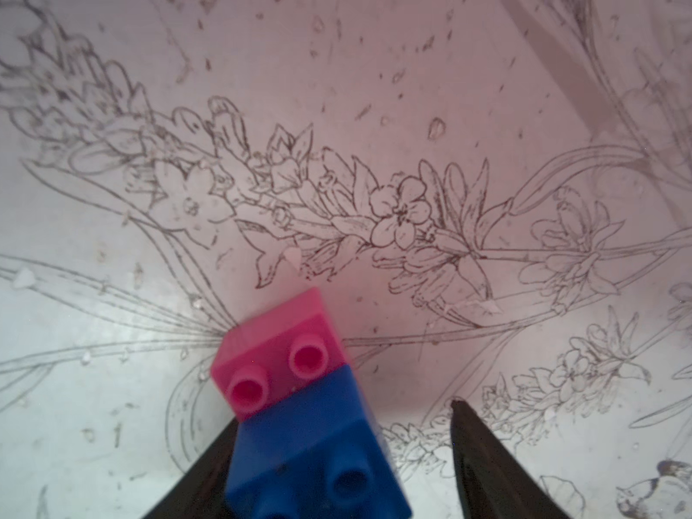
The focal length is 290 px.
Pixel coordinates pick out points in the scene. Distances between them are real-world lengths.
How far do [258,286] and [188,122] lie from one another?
46 millimetres

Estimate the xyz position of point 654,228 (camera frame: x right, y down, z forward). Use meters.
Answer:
(0.125, -0.012, 0.114)

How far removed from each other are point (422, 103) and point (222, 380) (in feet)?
0.30

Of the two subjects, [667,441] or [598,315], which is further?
[667,441]

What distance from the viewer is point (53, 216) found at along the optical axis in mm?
78

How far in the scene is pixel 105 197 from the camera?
7.9 centimetres

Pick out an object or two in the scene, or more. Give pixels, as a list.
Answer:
- pink brick [279, 360]
- blue brick [316, 450]

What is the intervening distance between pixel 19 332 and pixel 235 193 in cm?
6.7

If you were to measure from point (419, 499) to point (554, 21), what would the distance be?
16.9 centimetres

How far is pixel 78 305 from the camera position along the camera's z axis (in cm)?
8.3

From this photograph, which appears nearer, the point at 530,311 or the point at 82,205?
the point at 82,205

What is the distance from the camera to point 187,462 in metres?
0.10

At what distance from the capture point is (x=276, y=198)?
0.09 meters

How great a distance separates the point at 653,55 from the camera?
3.86 inches

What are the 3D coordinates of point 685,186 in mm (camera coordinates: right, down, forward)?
(136, -27, 112)

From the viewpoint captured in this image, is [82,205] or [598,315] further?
[598,315]

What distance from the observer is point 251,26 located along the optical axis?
7.6 centimetres

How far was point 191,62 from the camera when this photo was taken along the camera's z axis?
7.6cm
